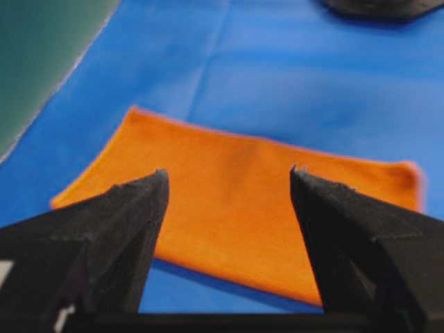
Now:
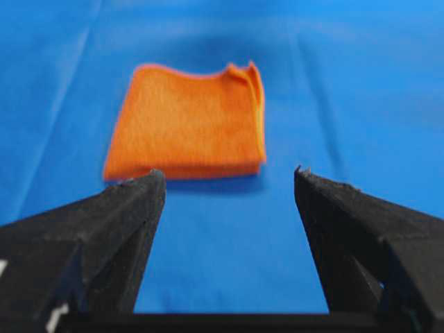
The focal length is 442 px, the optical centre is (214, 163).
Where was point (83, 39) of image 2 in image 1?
[198, 90]
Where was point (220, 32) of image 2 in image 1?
[357, 102]
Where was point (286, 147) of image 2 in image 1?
hidden
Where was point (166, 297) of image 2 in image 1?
out of view
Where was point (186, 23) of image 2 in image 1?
[316, 85]
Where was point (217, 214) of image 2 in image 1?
out of view
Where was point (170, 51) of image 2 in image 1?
[296, 121]
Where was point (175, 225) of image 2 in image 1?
out of view
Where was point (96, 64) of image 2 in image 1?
[210, 126]
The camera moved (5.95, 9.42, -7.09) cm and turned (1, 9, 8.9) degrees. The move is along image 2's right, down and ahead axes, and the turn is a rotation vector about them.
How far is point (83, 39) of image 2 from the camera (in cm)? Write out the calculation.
Match in image 1: (198, 90)
Lens distortion: small
With the camera's turn undone = (198, 90) rotated by (-1, -9, -8.9) degrees = (117, 105)
Shift in y = 105 − 39 = 66 px
Pixels from centre = 105 − 163 = -58 px
Depth = (focal length × move down − pixels from centre × move ahead) / shift = (442 × 9.42 − (-58) × (-7.09)) / 66 = (4163.64 − 411.22) / 66 = 3752.42 / 66 = 56.9 cm
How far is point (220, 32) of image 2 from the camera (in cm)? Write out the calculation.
Match in image 1: (357, 102)
Lens distortion: small
With the camera's turn undone = (357, 102) rotated by (-1, -9, -8.9) degrees = (273, 97)
Shift in y = 97 − 32 = 65 px
Pixels from centre = 97 − 163 = -66 px
Depth = (focal length × move down − pixels from centre × move ahead) / shift = (442 × 9.42 − (-66) × (-7.09)) / 65 = (4163.64 − 467.94) / 65 = 3695.7 / 65 = 56.9 cm
